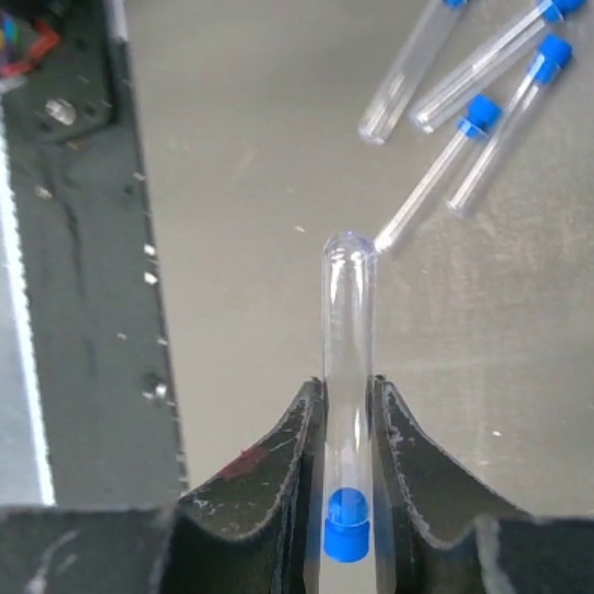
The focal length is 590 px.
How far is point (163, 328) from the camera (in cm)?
35.2
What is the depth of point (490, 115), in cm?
25.5
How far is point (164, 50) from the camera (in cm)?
33.8
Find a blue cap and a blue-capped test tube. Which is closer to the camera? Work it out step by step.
Blue cap: pixel (348, 512), depth ~ 12.1 cm
Blue-capped test tube: pixel (555, 53), depth ~ 24.2 cm
Depths: 12.1 < 24.2
Answer: blue cap
